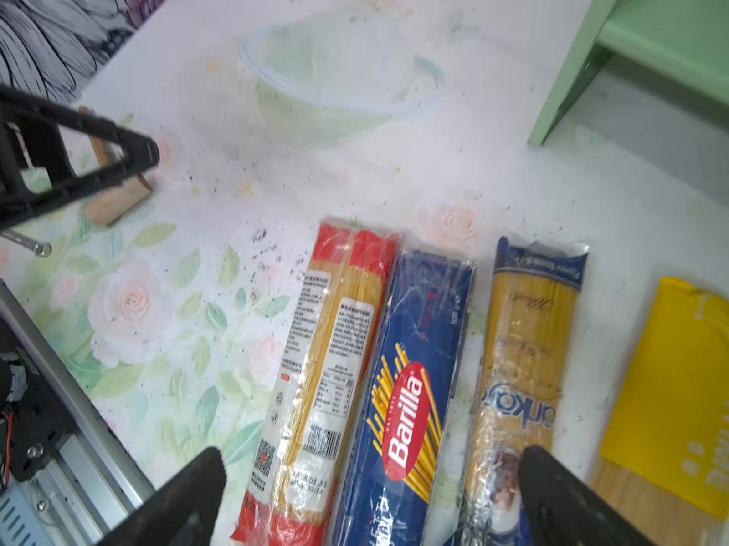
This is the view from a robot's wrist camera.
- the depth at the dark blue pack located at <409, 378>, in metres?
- About 0.240 m.
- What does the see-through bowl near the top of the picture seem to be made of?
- Clear plastic or glass
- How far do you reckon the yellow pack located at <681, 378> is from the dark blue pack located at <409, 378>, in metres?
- About 0.203 m apart.
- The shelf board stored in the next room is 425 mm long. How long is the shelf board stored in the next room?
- The shelf board in the next room is 425 mm long.
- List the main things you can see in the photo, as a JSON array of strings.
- ["pasta packs", "clear bowl", "floral tablecloth or surface", "green furniture", "yellow packet", "black gripper fingers", "wooden object", "bundle of cables", "metal frame"]
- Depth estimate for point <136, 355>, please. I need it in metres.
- 0.336 m from the camera.
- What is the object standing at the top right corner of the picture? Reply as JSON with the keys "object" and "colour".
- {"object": "piece of wooden-looking furniture, like a small shelf or stool", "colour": "green"}
